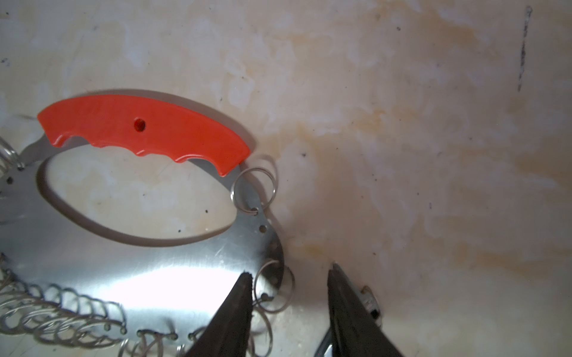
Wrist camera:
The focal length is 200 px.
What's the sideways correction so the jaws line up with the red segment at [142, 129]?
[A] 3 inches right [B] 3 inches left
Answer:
[B]
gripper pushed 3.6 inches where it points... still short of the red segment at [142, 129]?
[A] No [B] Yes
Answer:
[A]
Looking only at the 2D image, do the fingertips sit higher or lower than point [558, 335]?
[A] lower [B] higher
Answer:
[B]
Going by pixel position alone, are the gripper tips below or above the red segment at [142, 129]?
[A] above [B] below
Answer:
[B]
